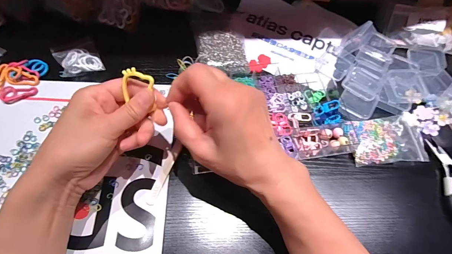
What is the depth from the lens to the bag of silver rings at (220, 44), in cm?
38.1
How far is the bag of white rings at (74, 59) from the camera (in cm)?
36.4
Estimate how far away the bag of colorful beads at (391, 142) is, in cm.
33.2
